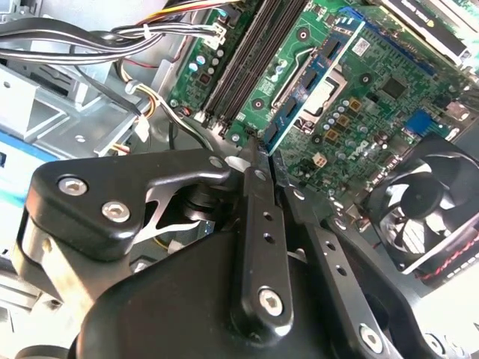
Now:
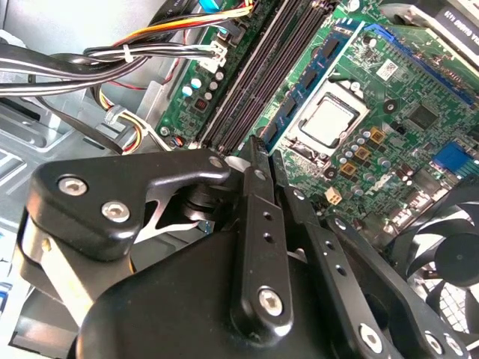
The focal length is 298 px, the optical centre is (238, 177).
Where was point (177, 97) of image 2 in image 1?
[185, 73]
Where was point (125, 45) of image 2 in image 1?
[145, 24]
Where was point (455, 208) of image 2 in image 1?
[419, 161]
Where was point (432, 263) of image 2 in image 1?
[399, 208]
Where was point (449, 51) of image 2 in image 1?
[399, 24]
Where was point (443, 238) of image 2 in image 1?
[407, 185]
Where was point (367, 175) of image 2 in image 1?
[349, 140]
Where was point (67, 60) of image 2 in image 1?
[100, 36]
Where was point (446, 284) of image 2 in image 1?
[408, 221]
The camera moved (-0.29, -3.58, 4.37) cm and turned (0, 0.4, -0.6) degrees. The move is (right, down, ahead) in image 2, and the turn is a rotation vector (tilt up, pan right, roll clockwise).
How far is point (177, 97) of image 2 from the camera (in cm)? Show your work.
Same point in image 1: (185, 73)
Lens distortion: small
Corrected for the turn = (185, 73) rotated by (0, -0.4, 0.6) degrees = (184, 72)
Disparity in y = 72 − 97 = -25 px
Pixels from centre = 72 − 177 = -105 px
Depth = (focal length × move down − pixels from centre × move ahead) / disparity = (298 × (-3.58) − (-105) × 4.37) / (-25) = (-1066.84 − (-458.85)) / (-25) = -607.99 / (-25) = 24.3 cm
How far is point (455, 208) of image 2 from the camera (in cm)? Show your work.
Same point in image 1: (419, 161)
Lens distortion: small
Corrected for the turn = (419, 161) rotated by (0, -0.4, 0.6) degrees = (416, 163)
Disparity in y = 163 − 208 = -45 px
Pixels from centre = 163 − 177 = -14 px
Depth = (focal length × move down − pixels from centre × move ahead) / disparity = (298 × (-3.58) − (-14) × 4.37) / (-45) = (-1066.84 − (-61.18)) / (-45) = -1005.66 / (-45) = 22.3 cm
